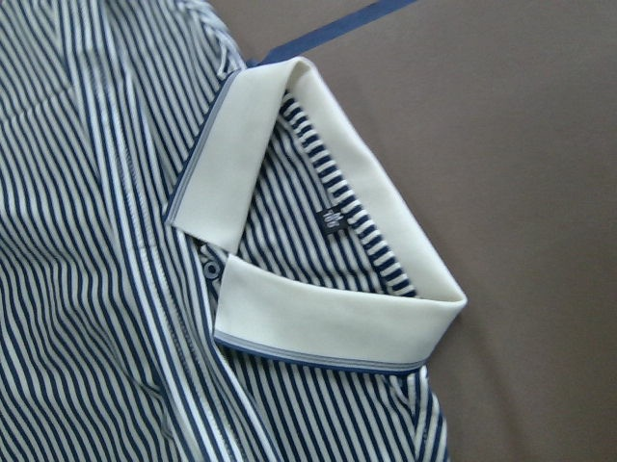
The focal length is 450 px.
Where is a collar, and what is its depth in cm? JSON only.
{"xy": [271, 315], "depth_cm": 24.1}
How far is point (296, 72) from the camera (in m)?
0.243
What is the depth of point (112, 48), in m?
0.281
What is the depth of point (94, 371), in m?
0.261
